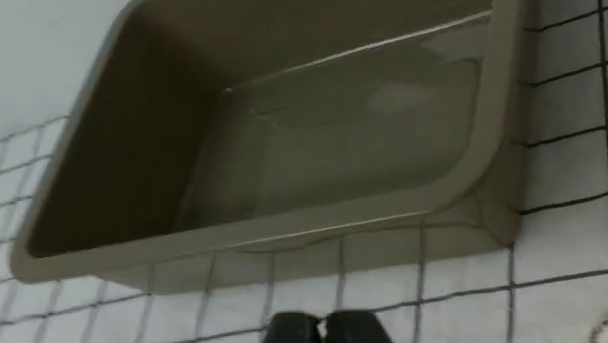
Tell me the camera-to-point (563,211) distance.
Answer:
43.1 centimetres
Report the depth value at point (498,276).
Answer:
43.1 centimetres
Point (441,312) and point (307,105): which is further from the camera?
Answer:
Point (307,105)
